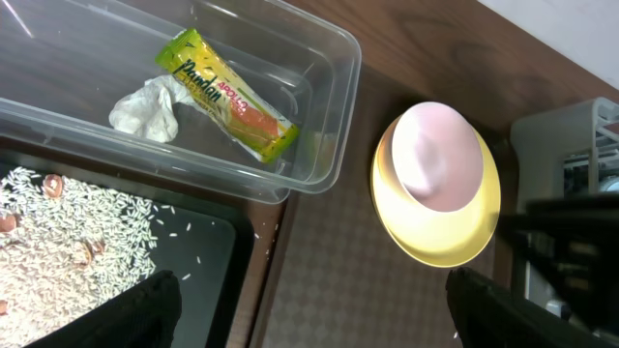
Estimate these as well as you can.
Query: If you want to line up with the yellow plate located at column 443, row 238, is it a left or a right move?
Result: right
Query: How far should I advance the hand so its fingertips are level with the black tray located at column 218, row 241?
Result: 6.3 inches
Query: fingertips to the white tissue, forward component along the approach axis only?
Result: 6.6 inches
Query: distance left right from fingers to the white tissue?
Result: 5.3 inches to the left
Query: Identify the one nearer the gripper fingertips: the green-and-yellow wrapper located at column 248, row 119 or the pink bowl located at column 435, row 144.
Result: the green-and-yellow wrapper
Query: how far sideways is the black tray from the tool tip
Result: 3.4 inches to the left
